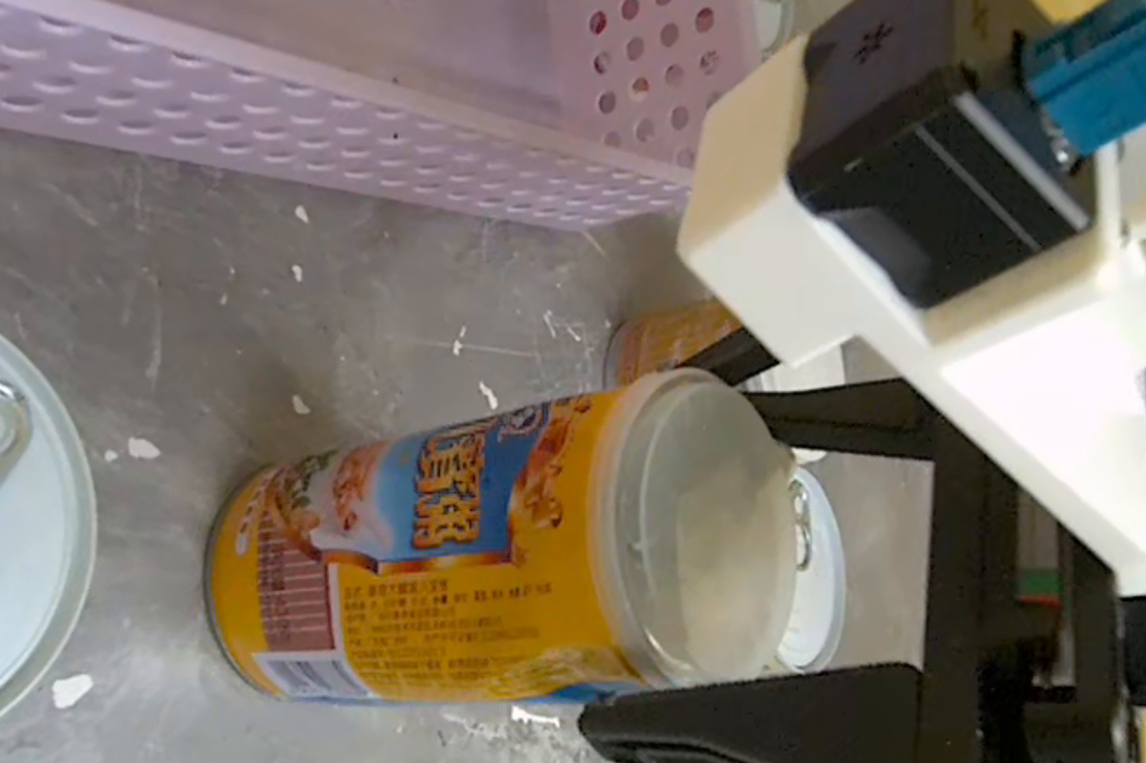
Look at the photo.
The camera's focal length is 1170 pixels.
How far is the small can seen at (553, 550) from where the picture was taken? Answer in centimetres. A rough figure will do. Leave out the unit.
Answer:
24
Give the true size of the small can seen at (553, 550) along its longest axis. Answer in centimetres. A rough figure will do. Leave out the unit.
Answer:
15
